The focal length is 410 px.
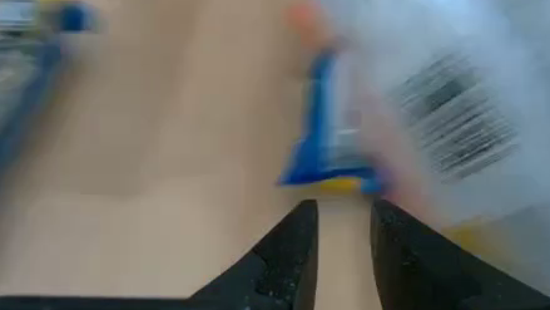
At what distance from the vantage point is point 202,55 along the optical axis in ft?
0.724

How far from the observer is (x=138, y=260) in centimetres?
16.1

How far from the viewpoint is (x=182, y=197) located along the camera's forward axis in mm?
177

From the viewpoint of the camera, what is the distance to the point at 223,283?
6.4 centimetres

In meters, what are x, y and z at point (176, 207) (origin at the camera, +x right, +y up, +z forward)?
(-0.041, -0.022, 0.175)

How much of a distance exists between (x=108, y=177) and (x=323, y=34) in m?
0.146

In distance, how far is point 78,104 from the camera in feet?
0.635

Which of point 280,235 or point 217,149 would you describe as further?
point 217,149

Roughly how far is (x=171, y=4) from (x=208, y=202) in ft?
0.418

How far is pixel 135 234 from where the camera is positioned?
0.546 feet

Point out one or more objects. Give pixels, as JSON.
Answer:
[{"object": "barcode", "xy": [457, 119]}]

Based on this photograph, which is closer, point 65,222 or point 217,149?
point 65,222

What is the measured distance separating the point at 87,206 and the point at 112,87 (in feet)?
0.205

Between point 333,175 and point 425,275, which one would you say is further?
point 333,175

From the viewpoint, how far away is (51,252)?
0.521 ft

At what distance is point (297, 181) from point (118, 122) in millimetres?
88

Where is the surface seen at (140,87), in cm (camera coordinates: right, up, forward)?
(-6.6, 3.3, 20.4)

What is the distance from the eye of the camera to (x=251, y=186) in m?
0.184
